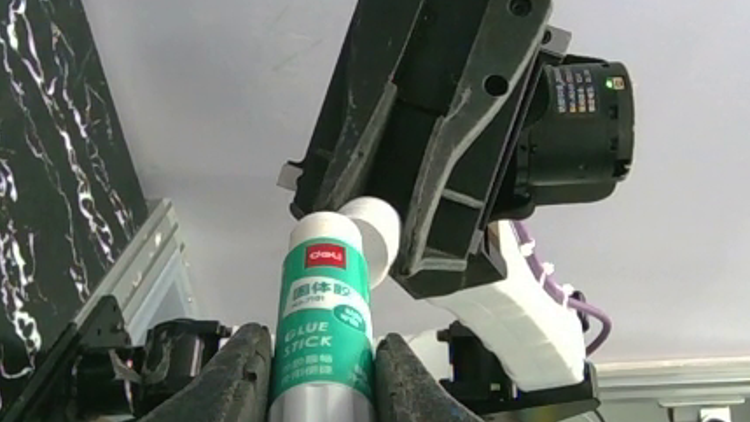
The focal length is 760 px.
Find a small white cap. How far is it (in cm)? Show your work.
Location: (369, 211)
Opposite edges: (361, 197), (391, 267)
Span in pixels = √((391 - 361)² + (267 - 197)²) = 76 px
Physical span ≈ 2.0 cm
Distance from the camera = focal length · physical span / span in pixels = 760 · 2.0 / 76 = 20.0 cm
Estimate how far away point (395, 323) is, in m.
0.968
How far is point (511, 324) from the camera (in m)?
0.502
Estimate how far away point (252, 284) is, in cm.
97.1
